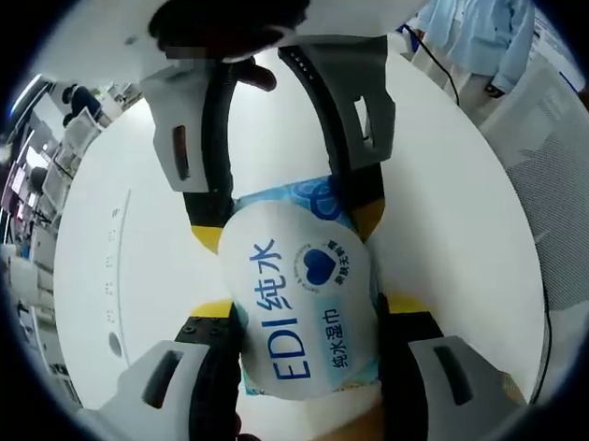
Determine the additional camera distance of the white desk at (445, 211) over pixel (289, 353). No need to be exact.
around 76 mm
Which is farther from the spot the photo was taken from, pixel (196, 264) or pixel (371, 93)?
pixel (196, 264)
How far off is pixel (441, 276) from whoever took this picture? No need to be exact.
around 135 mm
What's the camera depth reading for pixel (193, 193)? No need to be exact.
around 90 mm
How far into the scene is pixel (290, 346), counting from the camera? No need to be exact.
around 79 mm
depth from camera for pixel (320, 115)
No need to be exact.
around 74 mm
